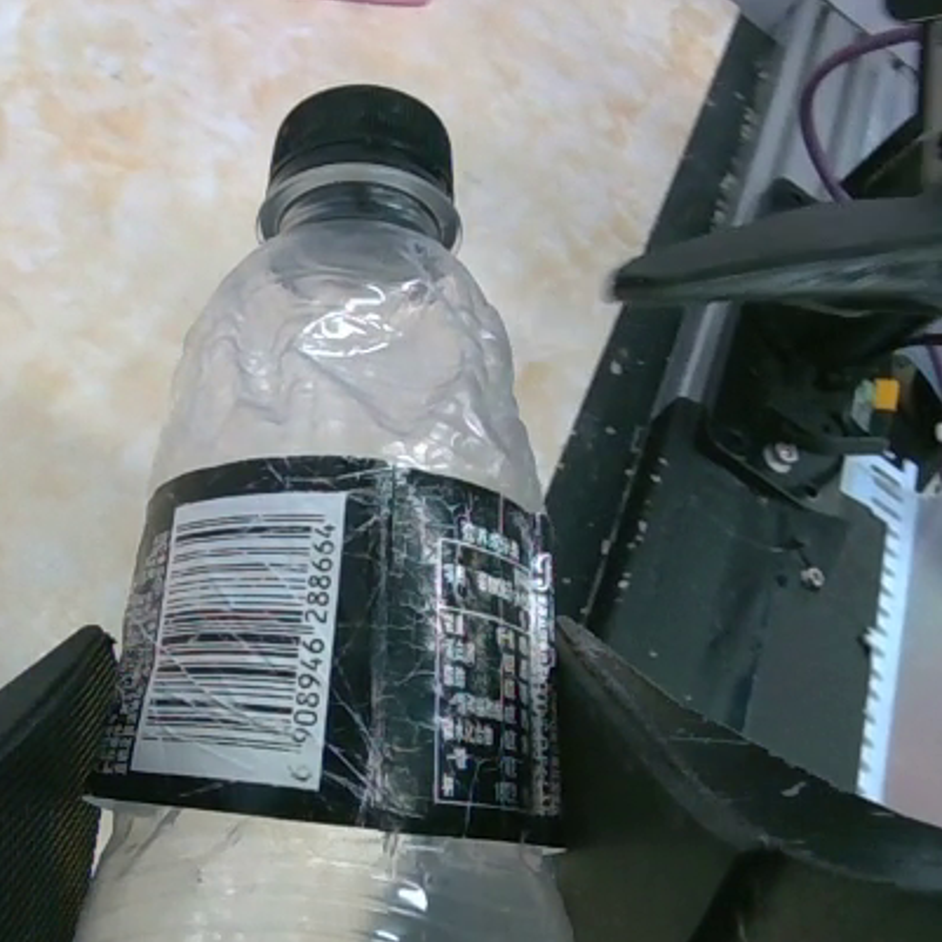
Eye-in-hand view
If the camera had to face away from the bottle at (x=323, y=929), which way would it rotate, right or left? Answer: Right.
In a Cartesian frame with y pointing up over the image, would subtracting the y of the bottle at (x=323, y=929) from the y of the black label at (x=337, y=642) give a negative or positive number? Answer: Positive.
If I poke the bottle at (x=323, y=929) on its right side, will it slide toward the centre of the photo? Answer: No.
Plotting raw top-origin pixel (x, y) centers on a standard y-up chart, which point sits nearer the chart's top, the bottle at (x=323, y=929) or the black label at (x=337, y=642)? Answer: The bottle.
